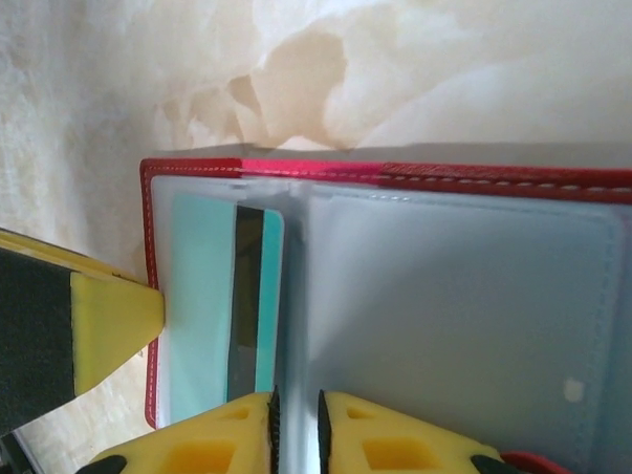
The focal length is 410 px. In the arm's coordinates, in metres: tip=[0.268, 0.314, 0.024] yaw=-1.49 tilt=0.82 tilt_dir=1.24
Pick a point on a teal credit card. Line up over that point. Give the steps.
Teal credit card: at (223, 301)
Spot straight below the gripper: (324, 398)
Offset right in the picture ≈ -0.034 m
Offset up in the picture ≈ 0.019 m
Picture right, in the arm's axes = (cos(yaw), sin(yaw)) = (cos(-1.49), sin(-1.49)) = (0.081, -0.997)
Picture up, in the arm's axes = (-sin(yaw), cos(yaw)) = (0.997, 0.081)
Move = offset right × picture right + offset up × picture up = -0.034 × (0.081, -0.997) + 0.019 × (0.997, 0.081) = (0.016, 0.035) m
Target = tip + move = (0.268, 0.314) + (0.016, 0.035) = (0.284, 0.349) m
Distance to move = √(0.016² + 0.035²) = 0.038 m
Lined up before moving (within 0.02 m)? 0.038 ≥ 0.02, so no
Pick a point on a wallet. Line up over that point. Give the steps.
Wallet: at (454, 296)
Spot straight below the gripper: (324, 398)
Offset right in the picture ≈ 0.029 m
Offset up in the picture ≈ 0.030 m
Picture right, in the arm's axes = (cos(yaw), sin(yaw)) = (cos(-1.49), sin(-1.49)) = (0.081, -0.997)
Picture up, in the arm's axes = (-sin(yaw), cos(yaw)) = (0.997, 0.081)
Move = offset right × picture right + offset up × picture up = 0.029 × (0.081, -0.997) + 0.030 × (0.997, 0.081) = (0.032, -0.026) m
Target = tip + move = (0.268, 0.314) + (0.032, -0.026) = (0.300, 0.288) m
Distance to move = √(0.032² + (-0.026)²) = 0.041 m
Lined up before moving (within 0.02 m)? 0.041 ≥ 0.02, so no
